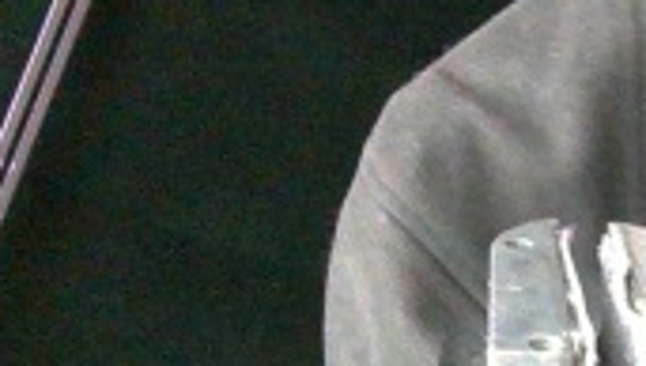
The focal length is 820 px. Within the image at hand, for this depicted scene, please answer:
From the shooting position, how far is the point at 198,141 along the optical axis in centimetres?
123.5

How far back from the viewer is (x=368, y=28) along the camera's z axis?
1.26m

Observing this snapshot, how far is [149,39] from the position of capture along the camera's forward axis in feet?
3.93

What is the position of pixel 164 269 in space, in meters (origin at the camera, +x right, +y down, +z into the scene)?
(-0.219, 0.128, 1.260)

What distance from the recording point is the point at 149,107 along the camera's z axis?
3.977 ft

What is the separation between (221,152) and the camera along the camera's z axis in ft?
4.09

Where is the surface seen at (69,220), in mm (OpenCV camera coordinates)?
(-331, 54, 1216)

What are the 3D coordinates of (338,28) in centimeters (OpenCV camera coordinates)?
(2.9, -22.7, 125.4)

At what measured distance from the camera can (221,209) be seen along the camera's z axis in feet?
4.14

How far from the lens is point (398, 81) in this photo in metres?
1.29

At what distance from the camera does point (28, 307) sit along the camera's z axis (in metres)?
1.23

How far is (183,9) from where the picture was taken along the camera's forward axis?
1.20m
